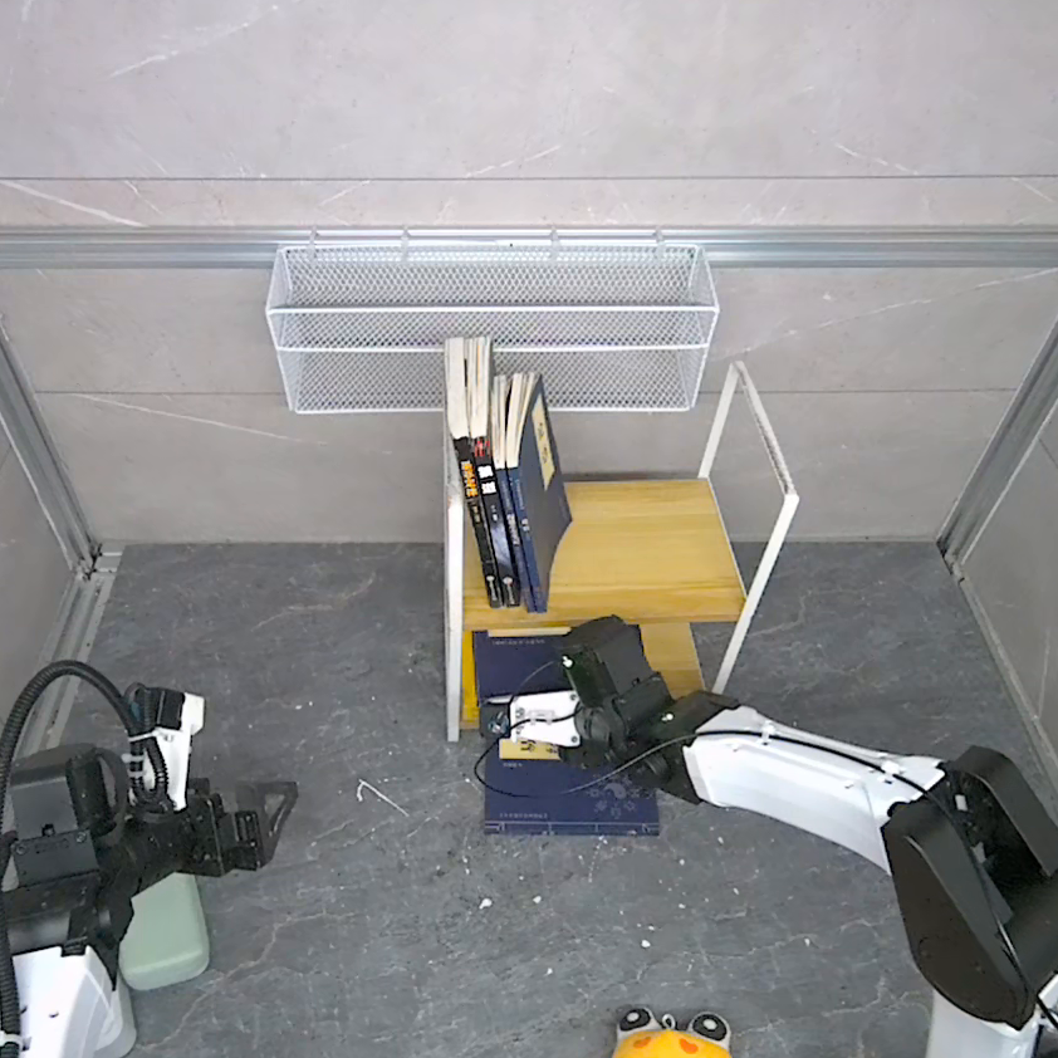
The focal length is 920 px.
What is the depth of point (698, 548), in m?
0.947
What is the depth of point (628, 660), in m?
0.736
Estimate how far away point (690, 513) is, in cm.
97.5
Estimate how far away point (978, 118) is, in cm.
86.1
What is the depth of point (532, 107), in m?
0.848
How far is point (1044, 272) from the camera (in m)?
0.981
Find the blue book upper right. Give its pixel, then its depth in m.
(510, 392), 0.816 m
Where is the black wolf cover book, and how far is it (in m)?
(491, 491), 0.777 m
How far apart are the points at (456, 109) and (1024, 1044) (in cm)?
86.6
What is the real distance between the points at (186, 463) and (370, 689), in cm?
37.7
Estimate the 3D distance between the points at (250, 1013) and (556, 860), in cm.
33.0
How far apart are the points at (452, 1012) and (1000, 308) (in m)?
0.942
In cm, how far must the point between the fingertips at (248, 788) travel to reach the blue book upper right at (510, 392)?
42.0
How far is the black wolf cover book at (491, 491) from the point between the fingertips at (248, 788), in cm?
33.4
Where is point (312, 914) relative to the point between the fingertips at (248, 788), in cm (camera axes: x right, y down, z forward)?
3.7, 14.3, 10.4
